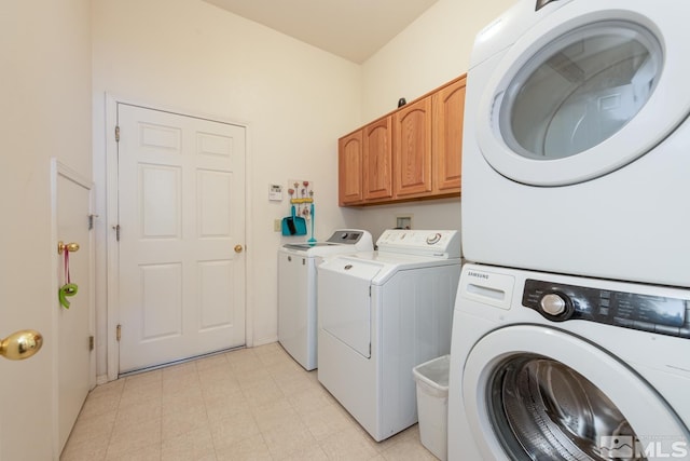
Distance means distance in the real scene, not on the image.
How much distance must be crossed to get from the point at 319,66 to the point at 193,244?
83.5 inches

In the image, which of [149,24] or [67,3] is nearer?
[67,3]

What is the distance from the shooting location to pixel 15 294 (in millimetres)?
846

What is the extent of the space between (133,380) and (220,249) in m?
1.06

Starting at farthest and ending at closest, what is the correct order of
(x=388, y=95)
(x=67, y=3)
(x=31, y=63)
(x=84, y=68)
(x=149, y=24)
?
(x=388, y=95), (x=149, y=24), (x=84, y=68), (x=67, y=3), (x=31, y=63)

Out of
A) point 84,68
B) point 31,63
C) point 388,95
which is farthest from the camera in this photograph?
point 388,95

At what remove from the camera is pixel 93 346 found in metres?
1.83

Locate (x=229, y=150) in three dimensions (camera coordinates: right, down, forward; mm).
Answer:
(-990, -682, 2326)

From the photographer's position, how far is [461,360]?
0.91 meters

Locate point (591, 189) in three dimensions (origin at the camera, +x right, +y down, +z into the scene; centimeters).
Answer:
(59, -10, 65)

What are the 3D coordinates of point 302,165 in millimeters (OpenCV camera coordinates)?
(-419, -636, 2678)

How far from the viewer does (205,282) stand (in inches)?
88.4

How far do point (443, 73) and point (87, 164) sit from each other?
258 cm

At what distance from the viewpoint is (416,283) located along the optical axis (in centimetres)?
143

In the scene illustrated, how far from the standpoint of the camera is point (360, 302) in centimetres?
141

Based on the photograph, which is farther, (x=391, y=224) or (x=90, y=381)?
(x=391, y=224)

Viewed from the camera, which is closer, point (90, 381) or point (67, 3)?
point (67, 3)

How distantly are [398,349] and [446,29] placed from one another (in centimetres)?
233

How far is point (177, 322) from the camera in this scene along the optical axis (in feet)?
7.02

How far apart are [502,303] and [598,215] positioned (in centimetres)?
33

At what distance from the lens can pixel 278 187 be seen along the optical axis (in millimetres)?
2551

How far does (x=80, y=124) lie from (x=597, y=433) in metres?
2.70

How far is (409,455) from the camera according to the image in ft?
4.26
